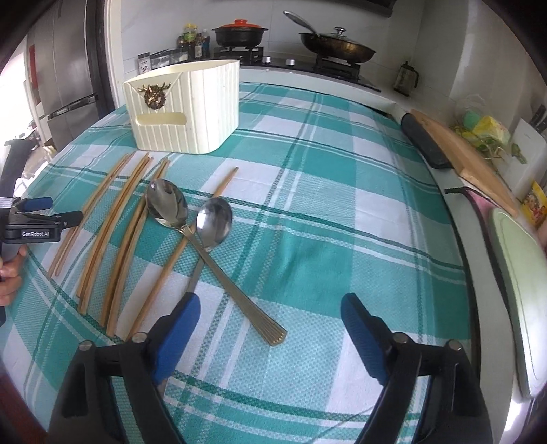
- I want to know how far the spot at x=108, y=171 is from the camera. Reply in plain English.
- It's roughly 249 mm from the lens.
- distance camera the spot at x=370, y=146
Reply in plain English.
- About 337 mm from the camera.
- Let me know the depth of the spot at x=350, y=395. Reply in plain English.
- Around 114 mm.
- depth of the spot at x=410, y=215
Reply in plain English.
- Maybe 232 mm.
- Could you work out the distance between the spot at x=398, y=197 and the spot at x=108, y=171? Reply in plain English.
- Somewhere around 438 mm.
- what is distance between the spot at x=370, y=146 and the spot at x=410, y=215
Reply in plain English.
- I get 177 mm.
- Which one is closer up, the spot at x=258, y=230 or the spot at x=398, y=197? Reply in plain English.
- The spot at x=258, y=230 is closer.
- Between the spot at x=258, y=230 and the spot at x=434, y=332, what's the distance? Reply in plain English.
- Just about 206 mm.
